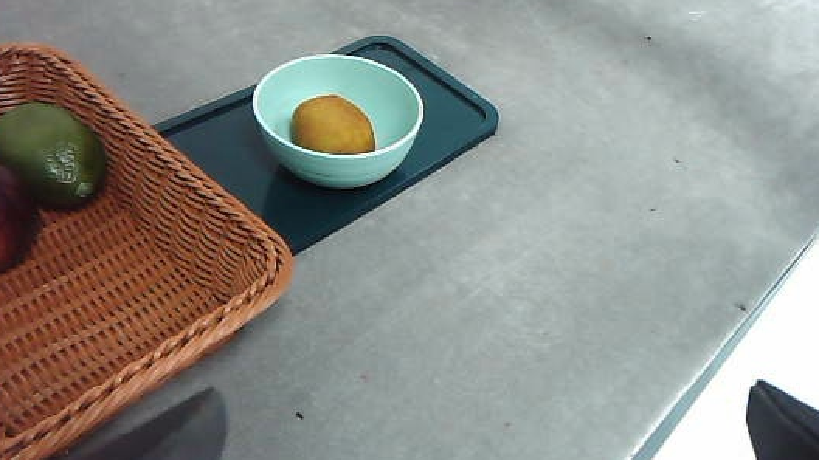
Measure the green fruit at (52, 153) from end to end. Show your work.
Actual size: about 7.5 cm
Opposite edges: (10, 110), (92, 195)
Size in the image = sqrt((92 - 10)^2 + (195 - 110)^2) = 118 px
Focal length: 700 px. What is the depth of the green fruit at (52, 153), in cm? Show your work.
Distance = focal length * actual size / size in the image = 700 * 7.5 / 118 = 44.5 cm
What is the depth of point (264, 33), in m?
0.661
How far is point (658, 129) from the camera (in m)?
0.656
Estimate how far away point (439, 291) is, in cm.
48.6
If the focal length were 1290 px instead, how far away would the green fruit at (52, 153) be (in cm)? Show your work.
Distance = focal length * actual size / size in the image = 1290 * 7.5 / 118 = 82.0 cm
